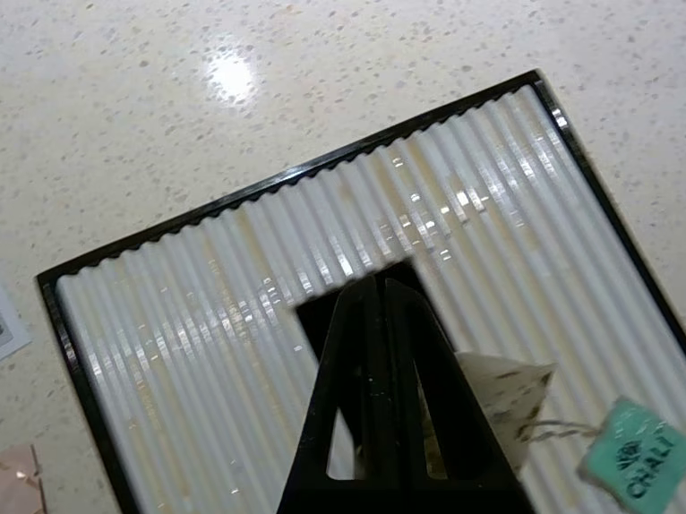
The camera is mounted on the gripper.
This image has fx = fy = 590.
I'm curious how wide the teal tag at (641, 453) is. I need it in cm. Answer in JSON.
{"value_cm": 1.9}
Range to the teal tag at (641, 453)? I need it in cm. Answer in JSON.
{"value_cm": 12.5}
